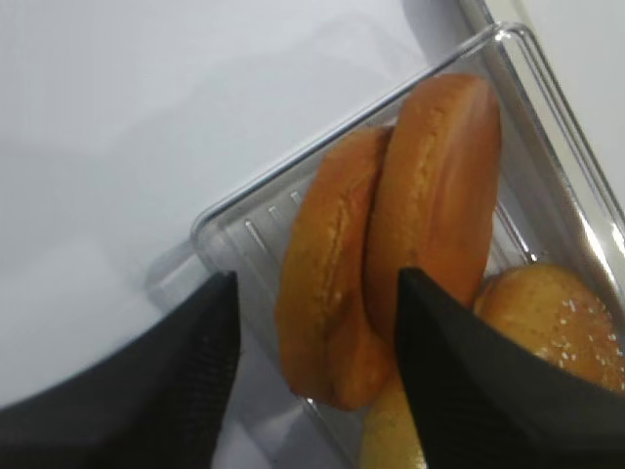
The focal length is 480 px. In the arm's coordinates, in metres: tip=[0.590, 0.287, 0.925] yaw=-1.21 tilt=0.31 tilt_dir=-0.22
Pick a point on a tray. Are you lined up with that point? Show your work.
Tray: pixel (559, 214)
Spot straight below the gripper: (312, 314)
Gap right in the image: about 0.117 m
Gap up in the image: about 0.017 m
Image right, in the arm's axes = (cos(yaw), sin(yaw)) = (cos(-1.21), sin(-1.21)) = (0.353, -0.936)
Image up, in the arm's axes = (-sin(yaw), cos(yaw)) = (0.936, 0.353)
Move = gap right * image right + gap up * image up = 0.117 * (0.353, -0.936) + 0.017 * (0.936, 0.353) = (0.057, -0.104) m
Goal = tip + move = (0.590, 0.287) + (0.057, -0.104) = (0.647, 0.183) m
Distance to move = sqrt(0.057^2 + (-0.104)^2) = 0.119 m
Lined up (within 0.02 m)? 0.119 >= 0.02, so no
